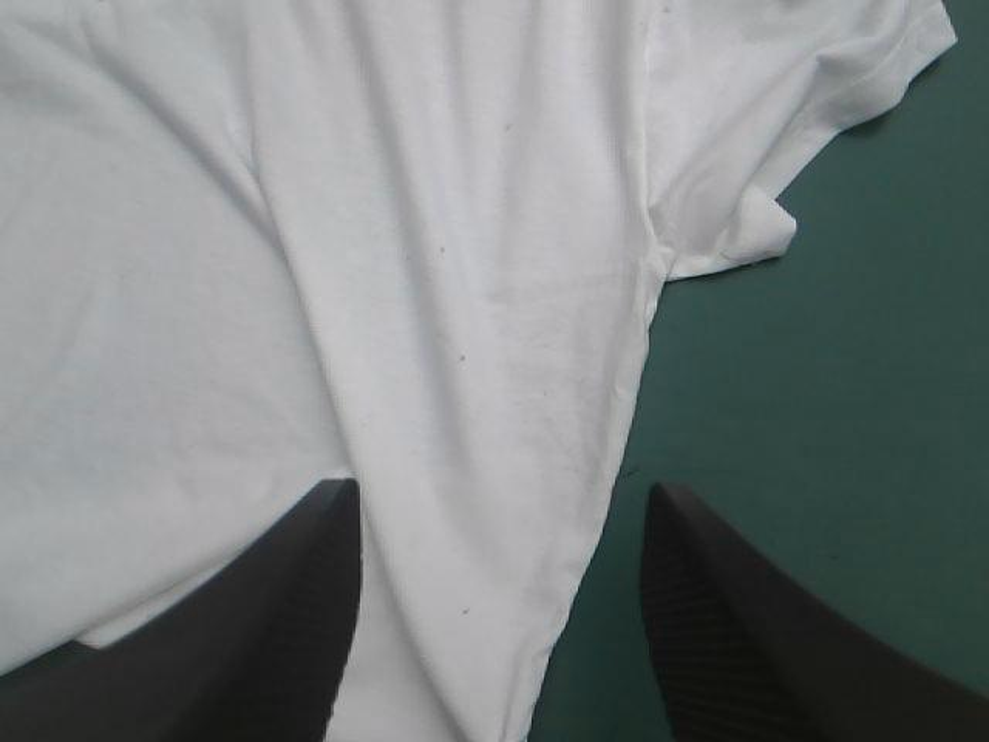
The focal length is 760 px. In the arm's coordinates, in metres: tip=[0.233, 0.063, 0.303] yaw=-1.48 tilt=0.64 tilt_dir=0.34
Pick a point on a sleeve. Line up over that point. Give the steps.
Sleeve: at (812, 85)
Spot straight below the gripper: (583, 537)
Gap right in the image ~ 0.112 m
Gap up in the image ~ 0.213 m
Image right, in the arm's axes = (cos(yaw), sin(yaw)) = (cos(-1.48), sin(-1.48)) = (0.091, -0.996)
Image up, in the arm's axes = (-sin(yaw), cos(yaw)) = (0.996, 0.091)
Move = gap right * image right + gap up * image up = 0.112 * (0.091, -0.996) + 0.213 * (0.996, 0.091) = (0.222, -0.092) m
Goal = tip + move = (0.233, 0.063) + (0.222, -0.092) = (0.455, -0.029) m
Distance to move = sqrt(0.222**2 + (-0.092)**2) = 0.240 m
Lined up to begin with (within 0.02 m)? 0.240 >= 0.02, so no
